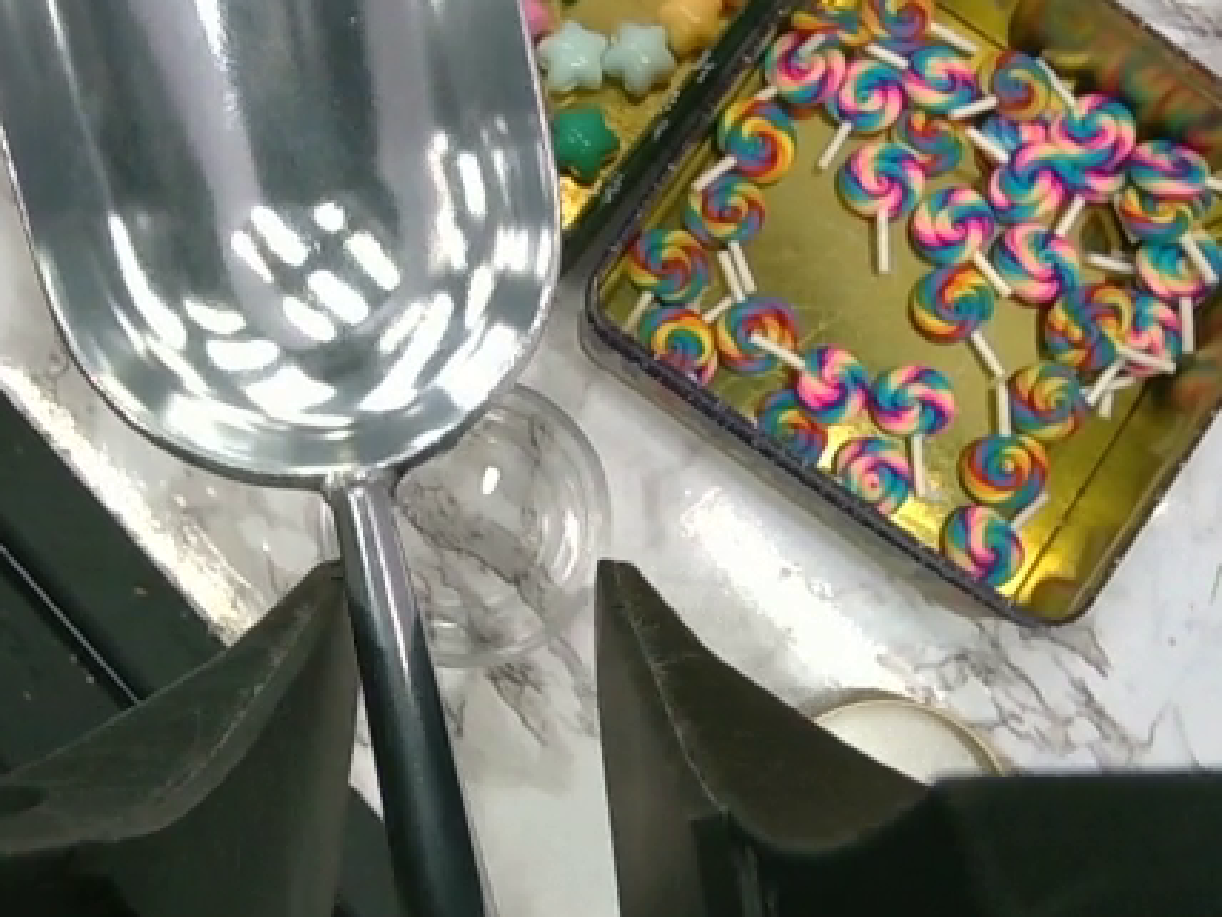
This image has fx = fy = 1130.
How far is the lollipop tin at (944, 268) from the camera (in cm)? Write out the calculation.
True size ≈ 17.8 cm
Edge pixels: (800, 493), (1114, 6)
Size in pixels = √((1114 − 800)² + (493 − 6)²) = 579 px
Depth = focal length × true size ÷ size in pixels = 1130 × 17.8 ÷ 579 = 34.7 cm
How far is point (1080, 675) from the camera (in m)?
0.368
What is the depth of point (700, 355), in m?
0.356
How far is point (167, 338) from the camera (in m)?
0.132
